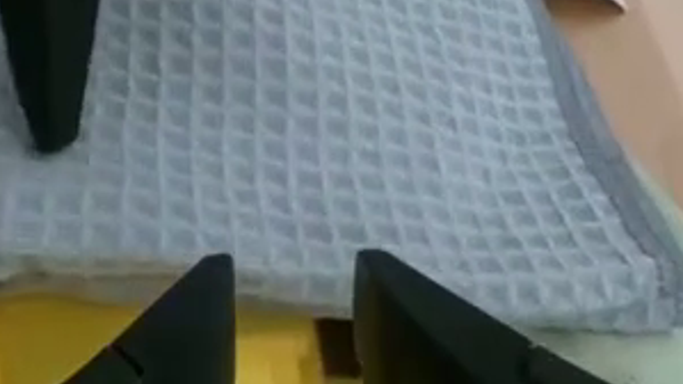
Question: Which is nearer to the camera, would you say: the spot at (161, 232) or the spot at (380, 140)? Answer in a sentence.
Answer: Between the spot at (161, 232) and the spot at (380, 140), the one closer to the camera is the spot at (161, 232).

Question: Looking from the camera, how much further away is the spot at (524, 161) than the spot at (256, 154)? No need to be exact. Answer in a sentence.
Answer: The depth gap between the spot at (256, 154) and the farther spot at (524, 161) is 26 millimeters.

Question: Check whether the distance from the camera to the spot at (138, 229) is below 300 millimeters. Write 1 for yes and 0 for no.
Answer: 1

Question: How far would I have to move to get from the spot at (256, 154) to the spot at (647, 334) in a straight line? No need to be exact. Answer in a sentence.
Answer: The straight-line distance between the spot at (256, 154) and the spot at (647, 334) is 98 millimeters.

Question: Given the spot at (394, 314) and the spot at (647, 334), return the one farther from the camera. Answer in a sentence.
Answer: Of the spot at (394, 314) and the spot at (647, 334), the more distant from the viewpoint is the spot at (647, 334).

